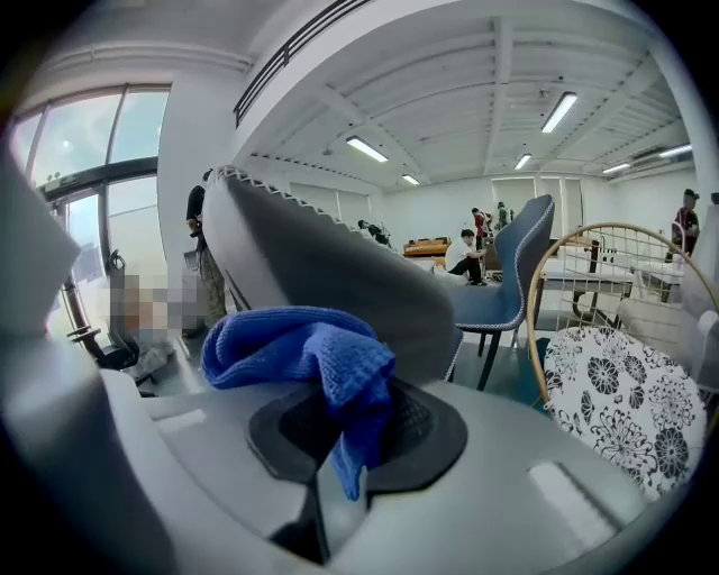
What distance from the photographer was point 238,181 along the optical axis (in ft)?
0.286

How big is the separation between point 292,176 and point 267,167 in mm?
610

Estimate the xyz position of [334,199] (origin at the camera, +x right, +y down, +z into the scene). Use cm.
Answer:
(-80.9, -242.0, 450.6)

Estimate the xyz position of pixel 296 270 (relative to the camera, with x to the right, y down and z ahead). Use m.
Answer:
(-0.042, -0.009, 0.102)

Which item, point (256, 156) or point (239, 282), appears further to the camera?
point (256, 156)

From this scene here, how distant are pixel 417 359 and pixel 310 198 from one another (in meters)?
4.480

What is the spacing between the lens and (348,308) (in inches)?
4.49

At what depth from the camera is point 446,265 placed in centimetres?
283.6

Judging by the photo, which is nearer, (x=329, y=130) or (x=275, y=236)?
(x=275, y=236)

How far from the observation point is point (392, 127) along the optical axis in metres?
2.250

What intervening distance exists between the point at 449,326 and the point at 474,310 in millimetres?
550

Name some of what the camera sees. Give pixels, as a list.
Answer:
- blue cloth (300, 341)

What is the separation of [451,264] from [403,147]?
2.657 metres

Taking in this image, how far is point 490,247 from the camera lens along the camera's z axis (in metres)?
2.760

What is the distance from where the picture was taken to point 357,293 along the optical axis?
0.371ft

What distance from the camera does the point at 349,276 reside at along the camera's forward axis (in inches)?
4.29

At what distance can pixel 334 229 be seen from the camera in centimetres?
10.3

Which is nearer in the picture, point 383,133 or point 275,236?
point 275,236
